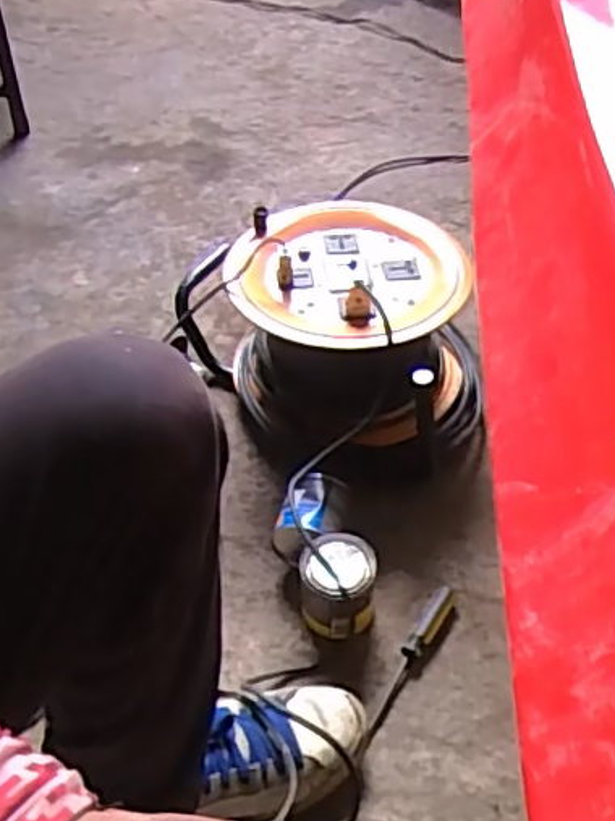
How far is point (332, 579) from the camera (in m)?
0.852
